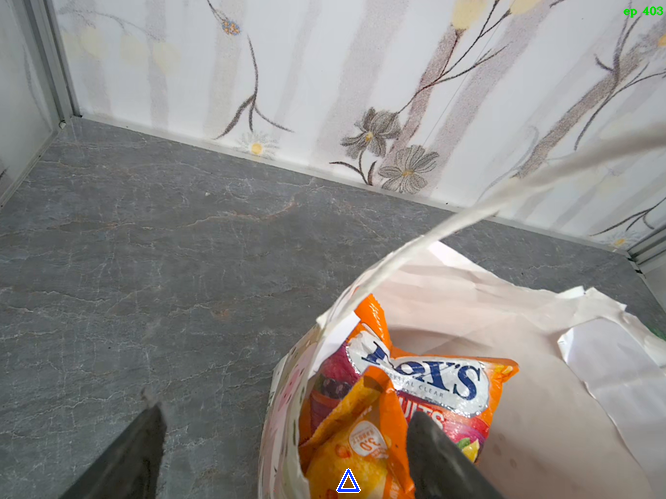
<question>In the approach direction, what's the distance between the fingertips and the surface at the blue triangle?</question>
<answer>Something like 3.1 cm.</answer>
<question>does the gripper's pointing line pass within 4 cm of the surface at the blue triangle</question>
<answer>No.</answer>
